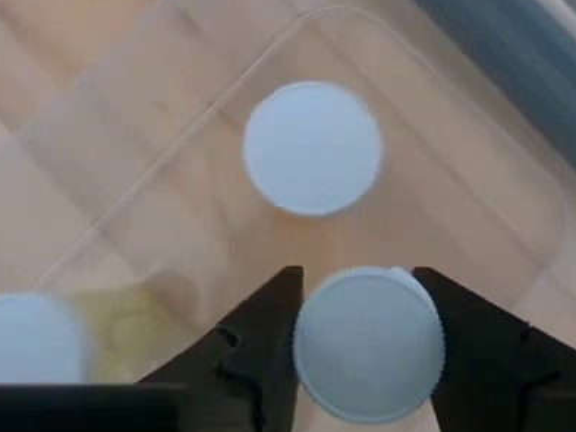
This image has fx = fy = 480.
Could you estimate how far the white-capped medicine bottle at column 368, row 343 is from the camera?
[a] 7.4 cm
[b] 11.5 cm
[c] 27.5 cm
[d] 17.8 cm
=> [a] 7.4 cm
Could you estimate how far the spot at column 330, row 103 is from the camera?
[a] 8.2 cm
[b] 4.0 cm
[c] 0.9 cm
[d] 1.9 cm
=> [a] 8.2 cm
Could you estimate how far the spot at column 504, row 419 is from the camera?
[a] 13.4 cm
[b] 58.6 cm
[c] 28.1 cm
[d] 6.4 cm
=> [d] 6.4 cm
Could you estimate how far the spot at column 257, row 400 is from the camera?
[a] 6.2 cm
[b] 4.2 cm
=> [a] 6.2 cm
Could you estimate how far the spot at column 181, row 53 is from the camera?
[a] 15.2 cm
[b] 27.1 cm
[c] 8.5 cm
[d] 48.4 cm
=> [a] 15.2 cm
Could you estimate how far the spot at column 169, row 73 is from the camera?
[a] 3.5 cm
[b] 7.2 cm
[c] 15.1 cm
=> [c] 15.1 cm
